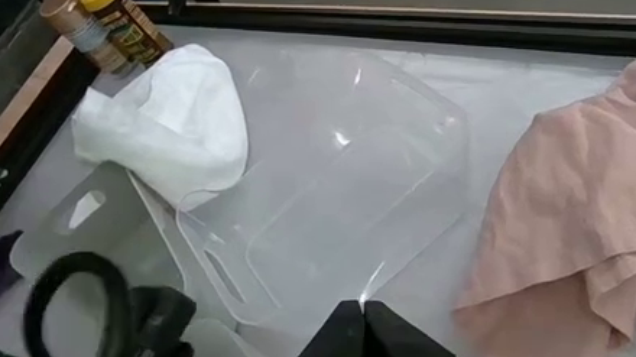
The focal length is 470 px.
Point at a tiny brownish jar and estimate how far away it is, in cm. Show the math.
Pixel: (136, 36)
Edge pixels: (110, 32), (139, 8)
Span in the image = sqrt((139 - 110)**2 + (32 - 8)**2) = 38 px
Real span ~ 4.6 cm
Distance from the camera = focal length * real span / span in the image = 470 * 4.6 / 38 = 56.9 cm
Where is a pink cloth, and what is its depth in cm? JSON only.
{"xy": [628, 226], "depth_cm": 24.1}
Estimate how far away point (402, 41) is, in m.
0.461
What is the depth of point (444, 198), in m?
0.364
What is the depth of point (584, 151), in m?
0.271
